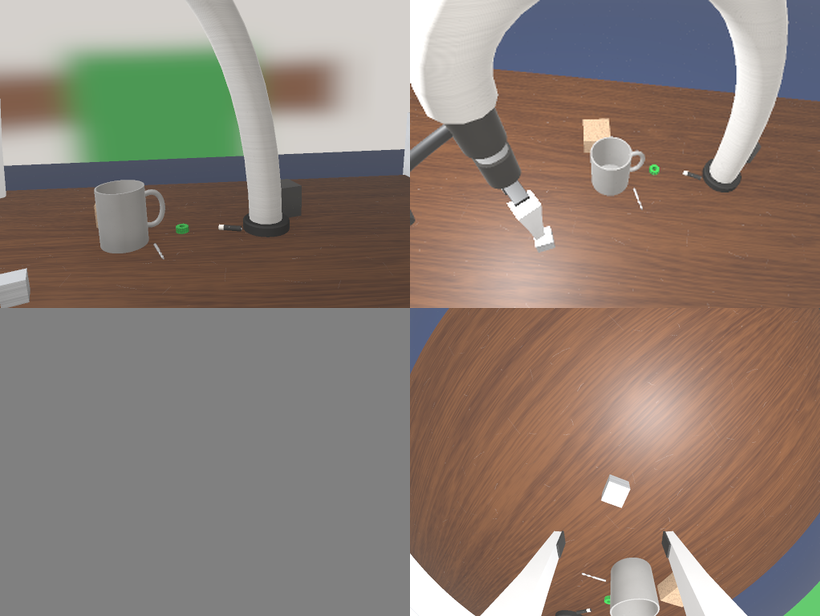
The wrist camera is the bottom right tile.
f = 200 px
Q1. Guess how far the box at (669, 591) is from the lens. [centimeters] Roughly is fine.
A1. 35

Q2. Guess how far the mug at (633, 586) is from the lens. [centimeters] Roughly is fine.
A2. 29

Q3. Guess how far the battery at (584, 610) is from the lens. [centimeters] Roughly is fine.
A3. 41

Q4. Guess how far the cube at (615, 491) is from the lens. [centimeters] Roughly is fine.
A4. 30

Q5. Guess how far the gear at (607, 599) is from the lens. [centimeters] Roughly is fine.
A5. 39

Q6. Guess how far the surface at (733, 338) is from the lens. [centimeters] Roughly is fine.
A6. 27

